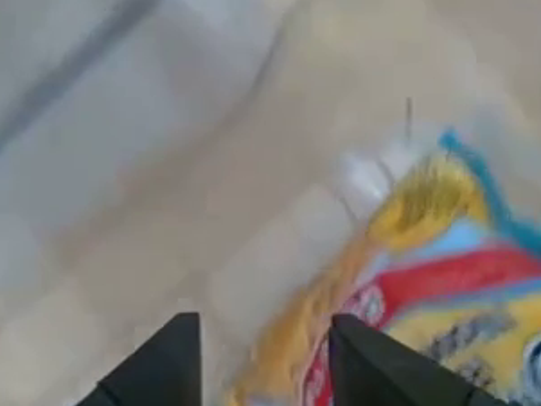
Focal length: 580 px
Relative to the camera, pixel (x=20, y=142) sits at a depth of 0.266 m.
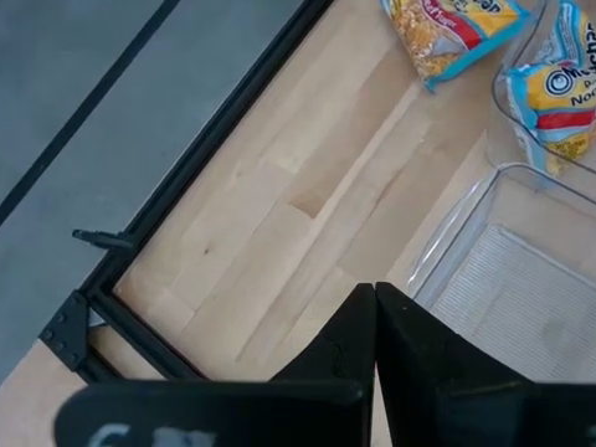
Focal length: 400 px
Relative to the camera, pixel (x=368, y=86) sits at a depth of 0.444 m.
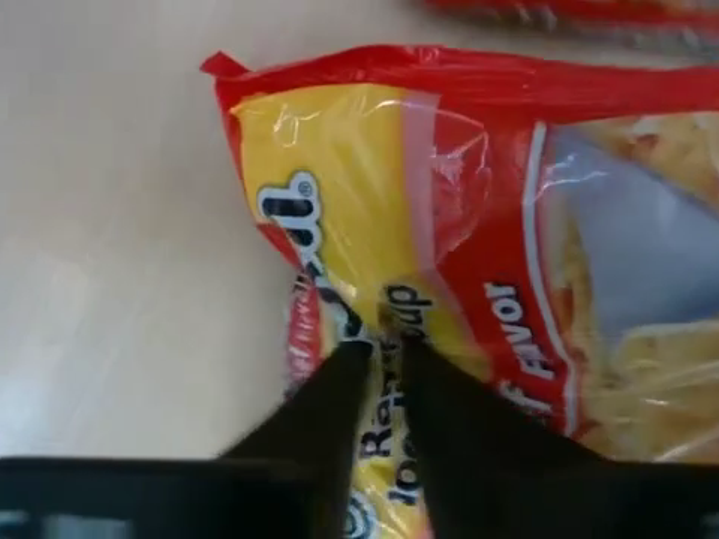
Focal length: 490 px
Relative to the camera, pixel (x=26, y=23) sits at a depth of 0.098 m.
